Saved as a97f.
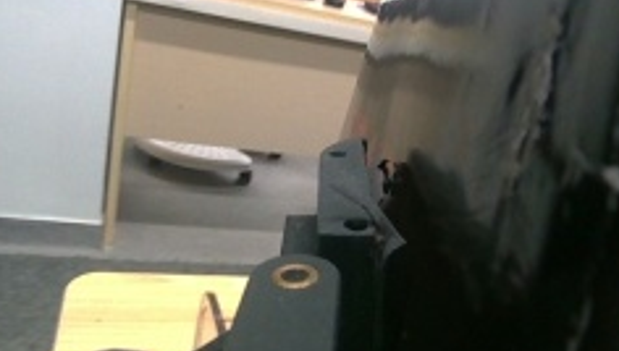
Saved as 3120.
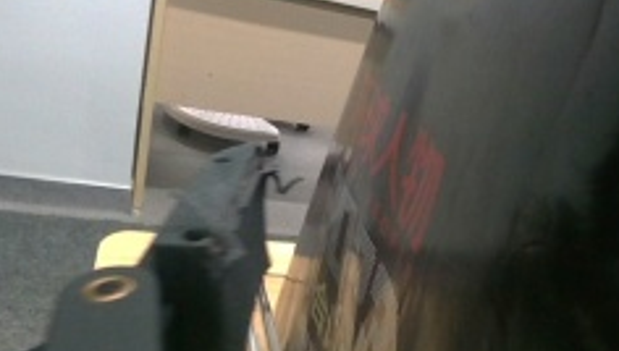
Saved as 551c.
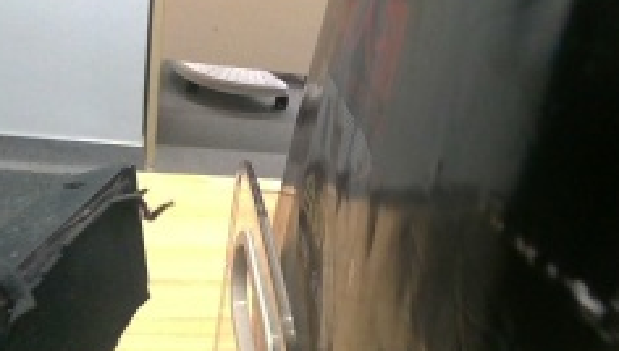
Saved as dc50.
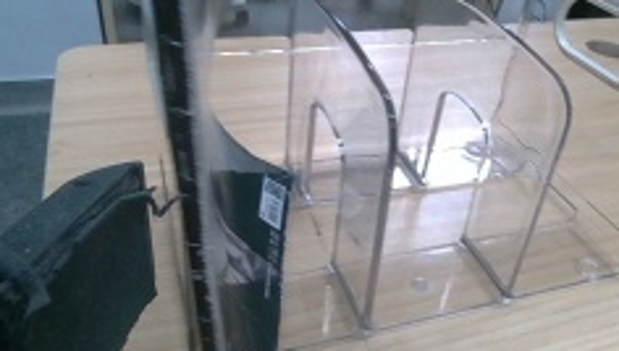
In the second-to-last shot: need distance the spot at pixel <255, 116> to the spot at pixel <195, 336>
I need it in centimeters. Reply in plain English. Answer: roughly 171 cm
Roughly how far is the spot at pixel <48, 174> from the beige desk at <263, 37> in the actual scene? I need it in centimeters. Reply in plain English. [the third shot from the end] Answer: Roughly 67 cm in a straight line.
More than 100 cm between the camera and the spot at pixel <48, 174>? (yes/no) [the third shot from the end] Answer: Yes.
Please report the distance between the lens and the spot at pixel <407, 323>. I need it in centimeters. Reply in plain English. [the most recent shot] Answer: Roughly 28 cm from the viewpoint.
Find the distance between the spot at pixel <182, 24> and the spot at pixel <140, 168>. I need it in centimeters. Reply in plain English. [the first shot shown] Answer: 79 cm or so.
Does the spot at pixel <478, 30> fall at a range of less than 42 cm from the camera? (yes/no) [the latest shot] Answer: Yes.
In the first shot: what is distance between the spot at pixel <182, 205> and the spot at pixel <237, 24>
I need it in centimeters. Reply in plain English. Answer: Looks like 69 cm.
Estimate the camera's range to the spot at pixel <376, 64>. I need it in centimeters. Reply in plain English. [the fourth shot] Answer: 36 cm or so.
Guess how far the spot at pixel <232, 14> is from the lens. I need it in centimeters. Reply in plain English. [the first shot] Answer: About 139 cm from the camera.
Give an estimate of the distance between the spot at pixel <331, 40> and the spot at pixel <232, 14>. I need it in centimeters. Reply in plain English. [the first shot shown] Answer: Approximately 27 cm.
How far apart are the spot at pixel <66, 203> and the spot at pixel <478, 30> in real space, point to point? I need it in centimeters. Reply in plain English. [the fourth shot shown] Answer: Estimated: 24 cm.
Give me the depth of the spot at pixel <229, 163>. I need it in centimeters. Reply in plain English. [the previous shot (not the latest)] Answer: 170 cm from the camera.
